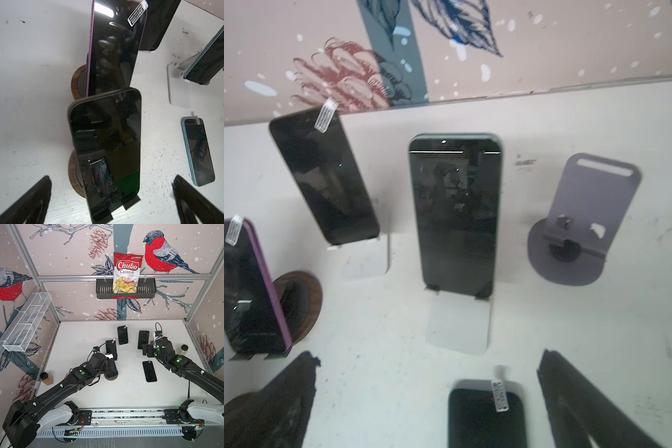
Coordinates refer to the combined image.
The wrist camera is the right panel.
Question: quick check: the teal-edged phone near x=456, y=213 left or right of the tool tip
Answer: right

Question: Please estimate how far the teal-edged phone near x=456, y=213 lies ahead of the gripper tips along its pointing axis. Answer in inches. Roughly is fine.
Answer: 5

